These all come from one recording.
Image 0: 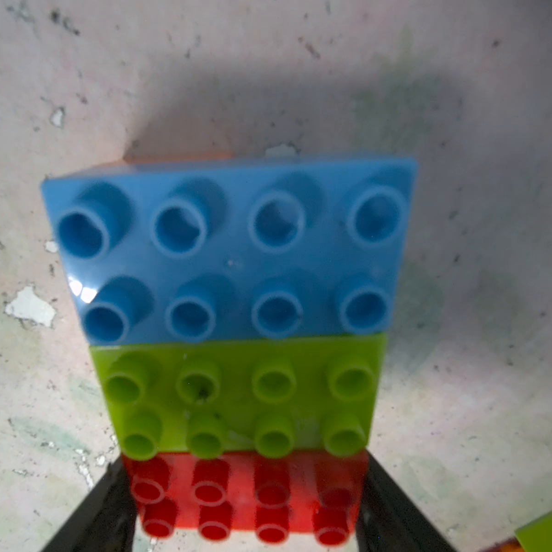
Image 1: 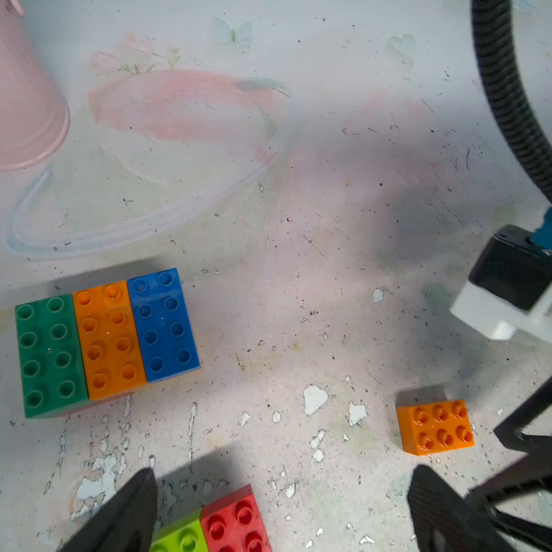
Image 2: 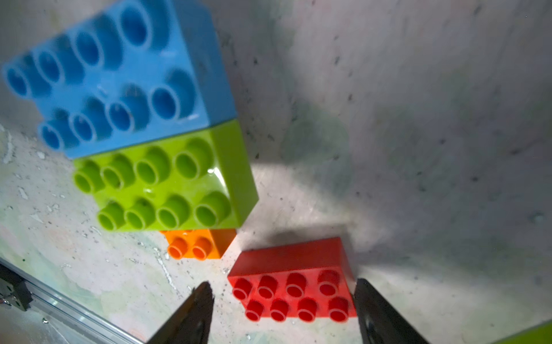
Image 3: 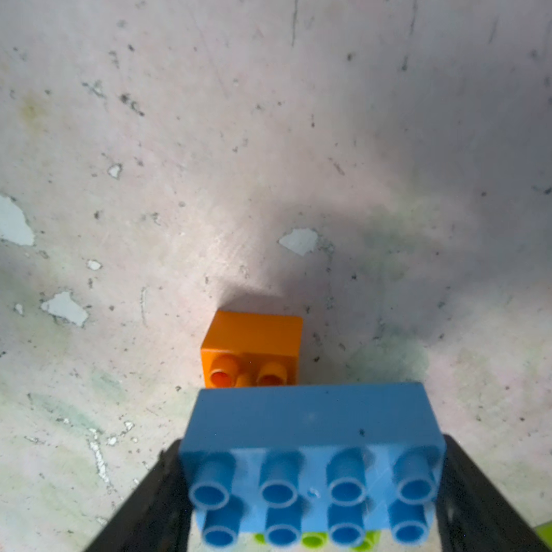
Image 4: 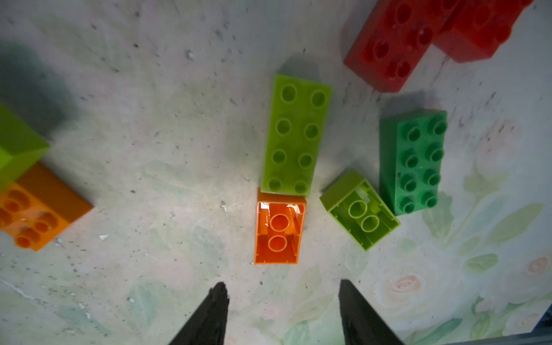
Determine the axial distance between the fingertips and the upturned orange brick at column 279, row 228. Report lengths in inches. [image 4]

Roughly 1.6 in.

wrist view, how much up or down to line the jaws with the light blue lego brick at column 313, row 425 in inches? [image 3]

You need 0.6 in up.

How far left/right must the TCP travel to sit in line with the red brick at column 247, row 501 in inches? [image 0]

Around 0.1 in to the right.

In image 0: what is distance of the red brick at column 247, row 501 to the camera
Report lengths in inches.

Around 3.2 in.

